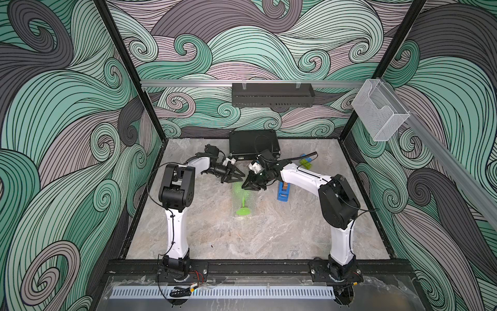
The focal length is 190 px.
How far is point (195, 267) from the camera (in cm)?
75.2
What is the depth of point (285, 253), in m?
0.80
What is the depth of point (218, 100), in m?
1.07
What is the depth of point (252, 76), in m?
0.97
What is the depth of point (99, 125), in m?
0.73
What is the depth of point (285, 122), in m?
1.20
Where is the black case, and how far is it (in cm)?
(255, 143), 79.8 cm
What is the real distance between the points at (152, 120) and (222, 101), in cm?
44.6
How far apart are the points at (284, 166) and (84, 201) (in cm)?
72.8
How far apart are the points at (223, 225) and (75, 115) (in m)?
0.70
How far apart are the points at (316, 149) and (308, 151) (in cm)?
5.4
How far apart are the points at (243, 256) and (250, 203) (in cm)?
22.1
